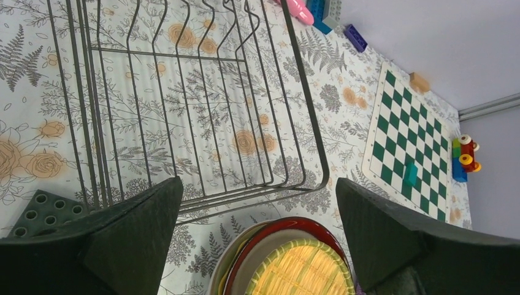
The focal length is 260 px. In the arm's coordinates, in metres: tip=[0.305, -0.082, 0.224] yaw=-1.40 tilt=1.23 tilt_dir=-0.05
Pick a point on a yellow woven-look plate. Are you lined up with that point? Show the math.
Yellow woven-look plate: pixel (304, 268)
Where the gripper would land if lowered straight down: (168, 208)
Offset right in the picture ~ 0.157 m
Offset up in the picture ~ -0.071 m
Picture right, in the arm's axes = (cos(yaw), sin(yaw)) = (cos(-1.40), sin(-1.40)) = (0.170, -0.985)
Picture up, in the arm's axes = (-sin(yaw), cos(yaw)) = (0.985, 0.170)
Move = offset right * picture right + offset up * picture up = 0.157 * (0.170, -0.985) + (-0.071) * (0.985, 0.170) = (-0.043, -0.167) m
Target = tip + move = (0.305, -0.082) + (-0.043, -0.167) = (0.262, -0.249) m
Distance to move = sqrt((-0.043)**2 + (-0.167)**2) = 0.172 m
Lined up (within 0.02 m)? 0.172 >= 0.02, so no
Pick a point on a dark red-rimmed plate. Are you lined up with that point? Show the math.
Dark red-rimmed plate: pixel (293, 224)
Where the gripper would land if lowered straight down: (168, 208)
Offset right in the picture ~ 0.139 m
Offset up in the picture ~ -0.018 m
Picture right, in the arm's axes = (cos(yaw), sin(yaw)) = (cos(-1.40), sin(-1.40)) = (0.170, -0.985)
Picture up, in the arm's axes = (-sin(yaw), cos(yaw)) = (0.985, 0.170)
Move = offset right * picture right + offset up * picture up = 0.139 * (0.170, -0.985) + (-0.018) * (0.985, 0.170) = (0.006, -0.140) m
Target = tip + move = (0.305, -0.082) + (0.006, -0.140) = (0.311, -0.222) m
Distance to move = sqrt(0.006**2 + (-0.140)**2) = 0.140 m
Lined up (within 0.02 m)? 0.140 >= 0.02, so no
